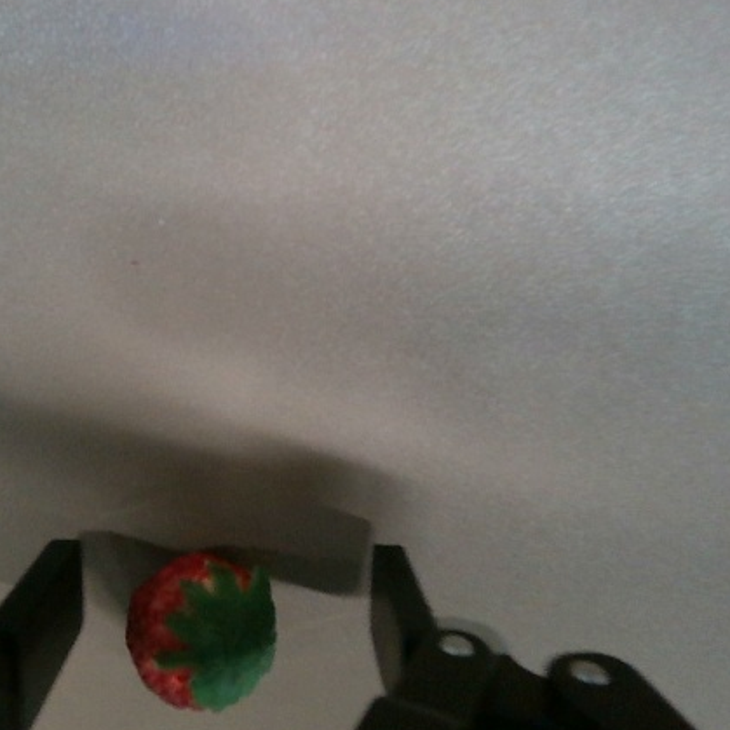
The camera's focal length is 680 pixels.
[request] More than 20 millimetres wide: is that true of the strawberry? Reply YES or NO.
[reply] YES
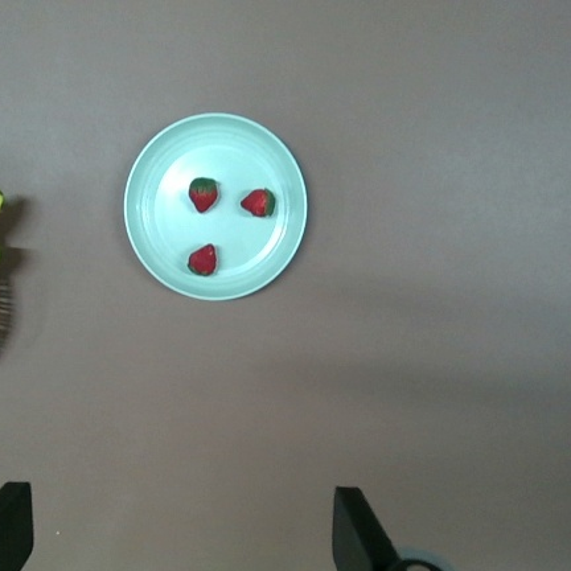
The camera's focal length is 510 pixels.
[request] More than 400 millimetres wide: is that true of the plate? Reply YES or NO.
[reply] NO
